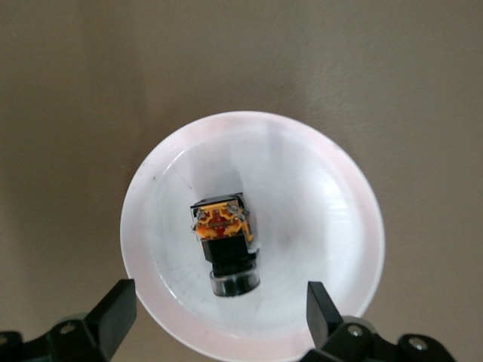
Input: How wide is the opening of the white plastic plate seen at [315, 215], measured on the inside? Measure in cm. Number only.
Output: 17.8
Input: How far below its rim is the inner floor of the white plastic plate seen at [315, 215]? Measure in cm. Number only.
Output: 1.4
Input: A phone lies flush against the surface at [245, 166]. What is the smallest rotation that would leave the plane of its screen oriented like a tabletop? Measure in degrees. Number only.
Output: 5
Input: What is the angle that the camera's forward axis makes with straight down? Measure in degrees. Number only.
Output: 12
